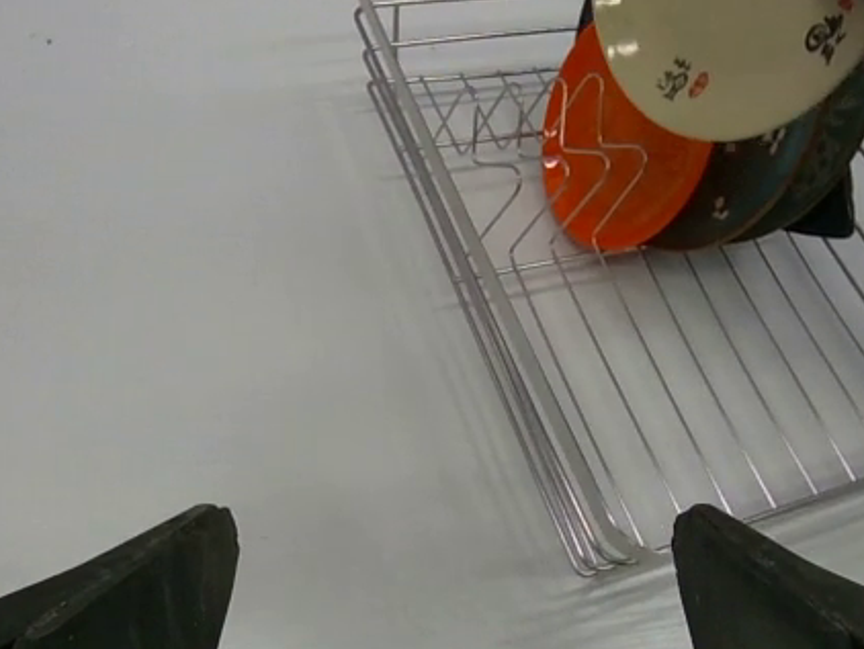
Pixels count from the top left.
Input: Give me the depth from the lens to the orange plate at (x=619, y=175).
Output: Around 49.5 cm.
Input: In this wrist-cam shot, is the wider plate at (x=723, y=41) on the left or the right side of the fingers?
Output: The answer is right.
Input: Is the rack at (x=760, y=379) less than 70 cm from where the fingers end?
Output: Yes
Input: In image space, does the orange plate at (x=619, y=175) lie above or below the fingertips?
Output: In the photo, the orange plate at (x=619, y=175) is above the fingertips.
